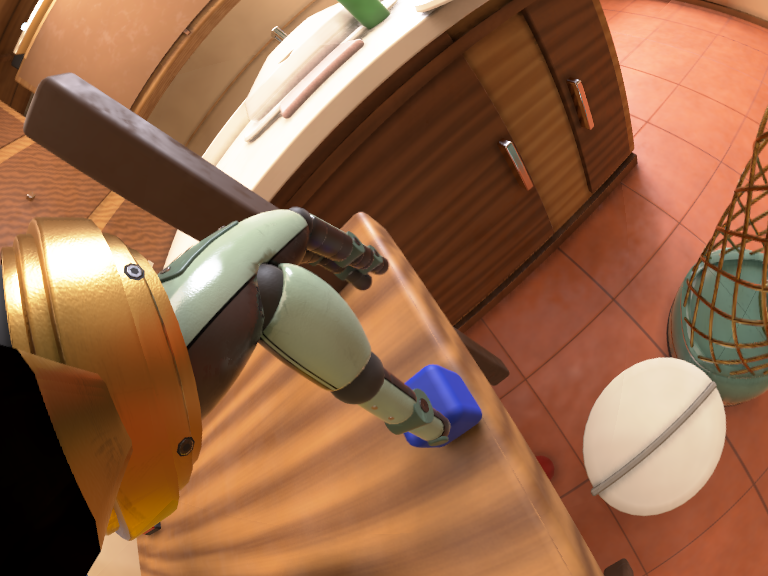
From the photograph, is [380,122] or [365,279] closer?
[365,279]

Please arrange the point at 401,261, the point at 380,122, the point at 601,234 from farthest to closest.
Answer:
the point at 601,234 > the point at 380,122 > the point at 401,261

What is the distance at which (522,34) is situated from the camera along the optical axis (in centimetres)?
48.3

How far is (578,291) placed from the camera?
2.888ft

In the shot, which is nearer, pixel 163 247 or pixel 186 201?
pixel 186 201

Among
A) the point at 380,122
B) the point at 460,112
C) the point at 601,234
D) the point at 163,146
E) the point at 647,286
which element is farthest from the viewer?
the point at 601,234

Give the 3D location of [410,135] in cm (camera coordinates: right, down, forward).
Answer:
(5.2, -30.0, 56.5)

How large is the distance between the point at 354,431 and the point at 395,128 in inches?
21.01

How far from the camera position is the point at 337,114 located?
1.387 ft

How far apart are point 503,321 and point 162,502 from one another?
1088 millimetres

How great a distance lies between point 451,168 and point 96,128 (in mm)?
643

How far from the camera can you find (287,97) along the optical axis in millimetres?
589

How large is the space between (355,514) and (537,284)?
1000 millimetres

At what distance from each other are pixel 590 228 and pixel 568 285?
234 mm

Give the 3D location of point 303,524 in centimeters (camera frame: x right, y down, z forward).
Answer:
(-6.3, 18.4, 18.9)

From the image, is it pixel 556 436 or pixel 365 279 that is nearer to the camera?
pixel 365 279

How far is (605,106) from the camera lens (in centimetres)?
64.6

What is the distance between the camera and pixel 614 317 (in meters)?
0.769

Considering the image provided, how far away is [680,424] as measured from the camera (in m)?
0.335

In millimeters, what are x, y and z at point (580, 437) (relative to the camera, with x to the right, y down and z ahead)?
(559, 425, 697)

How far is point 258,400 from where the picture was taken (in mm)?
292

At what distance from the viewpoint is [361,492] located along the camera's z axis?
0.573ft

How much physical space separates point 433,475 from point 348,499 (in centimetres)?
6.9
